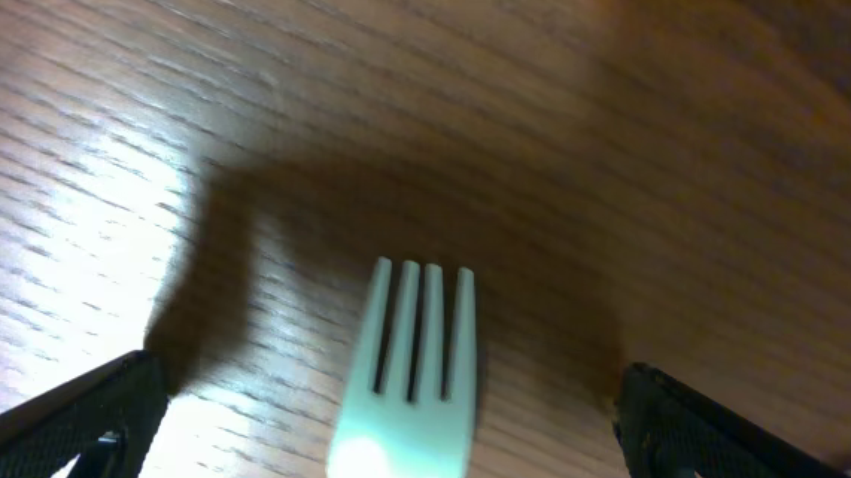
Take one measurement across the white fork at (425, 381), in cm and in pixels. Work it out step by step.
Physical size: about 2.5 cm
Edge pixels: (350, 371), (475, 388)
Size in pixels = sqrt((475 - 350)^2 + (388 - 371)^2) = 126 px
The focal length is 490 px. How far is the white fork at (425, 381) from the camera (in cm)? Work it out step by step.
Distance from the camera = focal length * physical size / size in pixels = 490 * 2.5 / 126 = 9.7 cm
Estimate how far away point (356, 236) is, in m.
0.089
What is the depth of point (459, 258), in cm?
9.1
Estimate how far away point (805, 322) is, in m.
0.094
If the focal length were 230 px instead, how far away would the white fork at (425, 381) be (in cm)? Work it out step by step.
Distance from the camera = focal length * physical size / size in pixels = 230 * 2.5 / 126 = 4.6 cm
